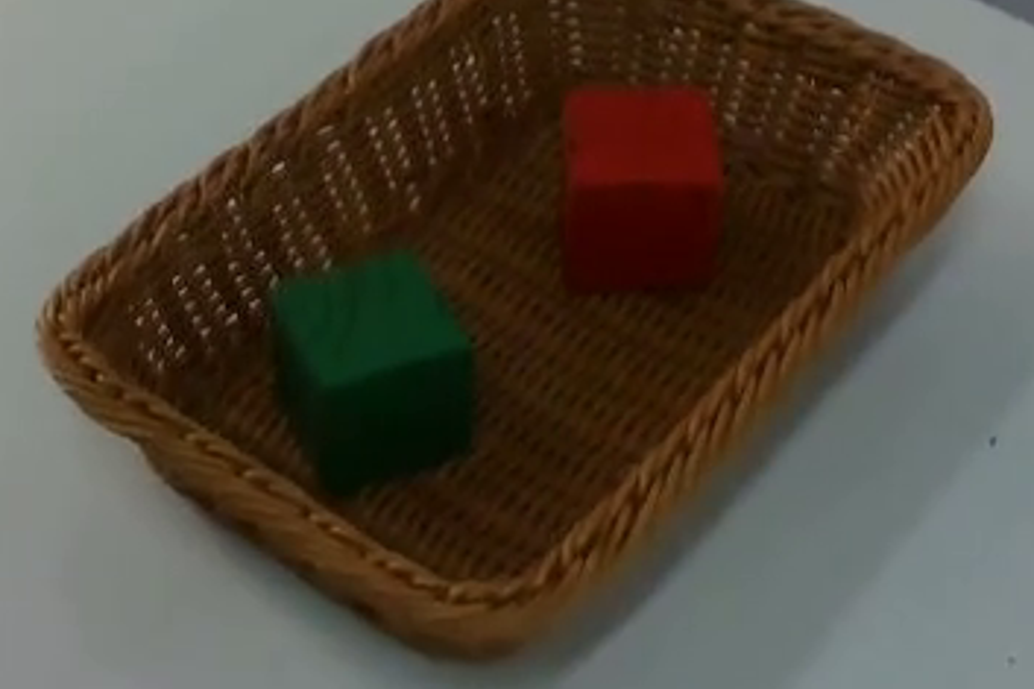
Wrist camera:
### Can the hand, opened 2.3 cm, get around the red cube seen at 642,209?
No.

### Not the pixel distance, the real one: how far is the brown wicker basket seen at 610,400 from the red cube seen at 642,209?
About 6.3 cm.

### distance from camera to the brown wicker basket seen at 610,400?
About 58.3 cm.

